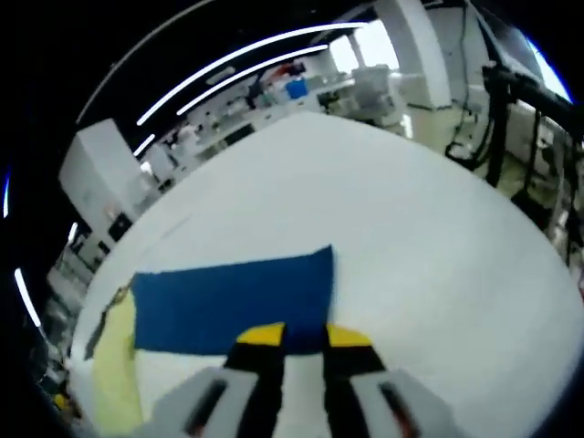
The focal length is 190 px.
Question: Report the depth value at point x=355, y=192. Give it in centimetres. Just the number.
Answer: 21.6

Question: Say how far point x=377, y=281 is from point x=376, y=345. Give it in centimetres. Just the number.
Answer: 4.9

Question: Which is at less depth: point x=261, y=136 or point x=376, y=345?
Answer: point x=376, y=345

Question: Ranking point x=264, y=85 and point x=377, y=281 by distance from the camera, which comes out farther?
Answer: point x=264, y=85

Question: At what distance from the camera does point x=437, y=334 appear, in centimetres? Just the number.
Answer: 8.7

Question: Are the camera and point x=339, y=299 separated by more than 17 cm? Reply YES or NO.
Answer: NO

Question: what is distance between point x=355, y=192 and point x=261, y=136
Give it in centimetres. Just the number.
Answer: 66.1

